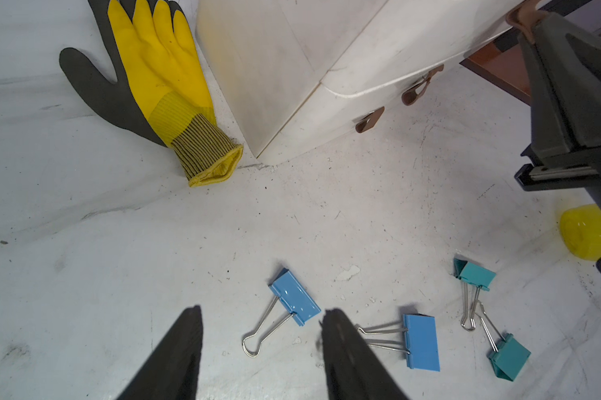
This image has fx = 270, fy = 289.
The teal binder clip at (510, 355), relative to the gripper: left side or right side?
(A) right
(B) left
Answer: (A) right
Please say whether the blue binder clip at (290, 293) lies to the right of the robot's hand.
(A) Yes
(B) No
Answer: (A) Yes
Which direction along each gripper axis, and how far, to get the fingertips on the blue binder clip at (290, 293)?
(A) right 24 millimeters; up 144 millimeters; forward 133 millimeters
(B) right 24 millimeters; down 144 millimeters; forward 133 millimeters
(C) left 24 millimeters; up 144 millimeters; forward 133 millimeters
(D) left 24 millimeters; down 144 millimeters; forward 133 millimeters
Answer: (B) right 24 millimeters; down 144 millimeters; forward 133 millimeters
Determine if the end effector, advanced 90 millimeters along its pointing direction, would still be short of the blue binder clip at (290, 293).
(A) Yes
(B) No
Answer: (A) Yes
